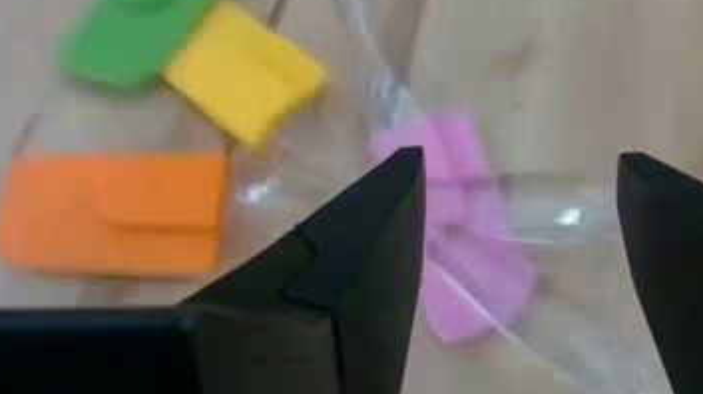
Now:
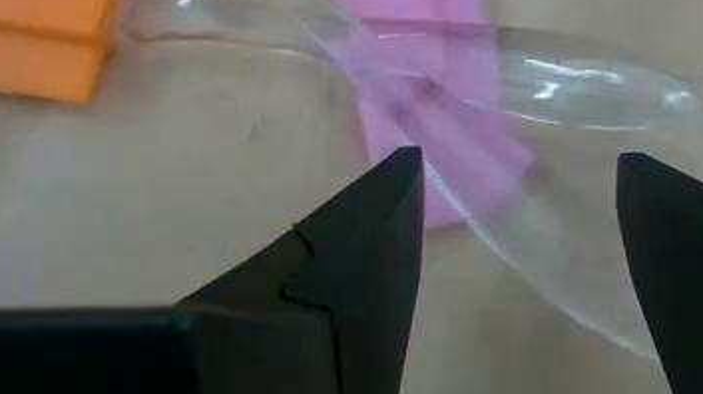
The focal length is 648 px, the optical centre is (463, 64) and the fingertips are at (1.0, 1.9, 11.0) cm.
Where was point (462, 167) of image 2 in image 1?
[486, 285]
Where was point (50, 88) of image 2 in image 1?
[186, 270]
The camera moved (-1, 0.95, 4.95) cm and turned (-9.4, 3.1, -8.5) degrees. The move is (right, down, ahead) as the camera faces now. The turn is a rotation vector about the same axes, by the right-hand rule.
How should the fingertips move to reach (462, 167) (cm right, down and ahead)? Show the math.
Same point in image 1: (486, 285)
Lens distortion: small
Without the rotation = (486, 285) rotated by (9.4, -3.1, 8.5) degrees = (427, 170)
Parallax in x = 427 − 462 = -35 px
Pixels from centre = 427 − 463 = -36 px
Depth = (focal length × move right − pixels from centre × move ahead) ÷ parallax = (648 × (-1) − (-36) × 4.95) ÷ (-35) = (-648 − (-178.2)) ÷ (-35) = -469.8 ÷ (-35) = 13.4 cm
Right of the camera = (x − centre x) × depth ÷ focal length = (462 − 463) × 13.4 ÷ 648 = 0.0 cm
Down from the camera = (y − centre y) × depth ÷ focal length = (167 − 64) × 13.4 ÷ 648 = 2.1 cm
Offset = (right, down, depth) − fingertips = (0.0, 2.1, 13.4) − (1.0, 1.9, 11.0) = (-1.0, 0.2, 2.4) cm
Between the fingers? no
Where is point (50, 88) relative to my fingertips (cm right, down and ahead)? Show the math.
Same point in image 1: (186, 270)
Lens distortion: small
Without the rotation = (186, 270) rotated by (9.4, -3.1, 8.5) degrees = (134, 117)
Parallax in x = 134 − 50 = 84 px
Pixels from centre = 134 − 463 = -329 px
Depth = (focal length × move right − pixels from centre × move ahead) ÷ parallax = (648 × (-1) − (-329) × 4.95) ÷ 84 = (-648 − (-1628.55)) ÷ 84 = 980.55 ÷ 84 = 11.7 cm
Right of the camera = (x − centre x) × depth ÷ focal length = (50 − 463) × 11.7 ÷ 648 = -7.5 cm
Down from the camera = (y − centre y) × depth ÷ focal length = (88 − 64) × 11.7 ÷ 648 = 0.4 cm
Offset = (right, down, depth) − fingertips = (-7.5, 0.4, 11.7) − (1.0, 1.9, 11.0) = (-8.5, -1.5, 0.7) cm
Between the fingers? no
